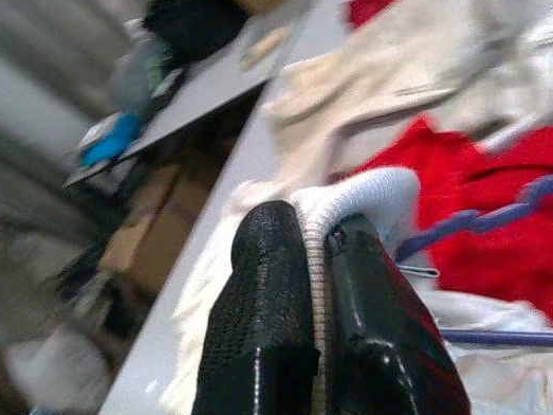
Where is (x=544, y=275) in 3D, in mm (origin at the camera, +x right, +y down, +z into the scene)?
(145, 37, 236)

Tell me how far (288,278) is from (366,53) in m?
0.563

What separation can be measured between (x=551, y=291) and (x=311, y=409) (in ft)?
0.705

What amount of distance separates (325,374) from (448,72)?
0.387 metres

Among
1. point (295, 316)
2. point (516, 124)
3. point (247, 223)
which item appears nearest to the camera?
point (295, 316)

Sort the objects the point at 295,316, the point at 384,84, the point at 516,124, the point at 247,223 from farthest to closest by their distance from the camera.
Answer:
the point at 384,84
the point at 516,124
the point at 247,223
the point at 295,316

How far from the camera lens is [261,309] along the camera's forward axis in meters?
0.063

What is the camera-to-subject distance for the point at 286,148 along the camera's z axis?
23.22 inches

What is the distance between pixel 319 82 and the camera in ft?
2.057

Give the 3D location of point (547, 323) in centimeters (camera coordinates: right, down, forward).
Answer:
(13.5, 5.8, 21.9)

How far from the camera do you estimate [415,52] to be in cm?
46.5

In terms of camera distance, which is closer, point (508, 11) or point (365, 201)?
point (365, 201)

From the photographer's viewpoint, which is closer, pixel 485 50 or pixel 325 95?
pixel 485 50

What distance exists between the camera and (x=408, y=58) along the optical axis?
0.469m

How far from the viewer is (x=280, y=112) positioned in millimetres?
586

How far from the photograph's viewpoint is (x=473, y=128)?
1.155ft

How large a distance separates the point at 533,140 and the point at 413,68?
0.185 meters

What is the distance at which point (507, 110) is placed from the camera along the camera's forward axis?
33.0cm

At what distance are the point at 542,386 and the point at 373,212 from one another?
0.125 meters

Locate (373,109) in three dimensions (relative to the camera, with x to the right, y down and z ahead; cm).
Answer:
(9.4, -9.4, 41.7)

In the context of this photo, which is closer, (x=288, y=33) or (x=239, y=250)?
(x=239, y=250)

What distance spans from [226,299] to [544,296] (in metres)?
0.221

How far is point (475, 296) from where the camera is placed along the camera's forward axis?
0.751ft
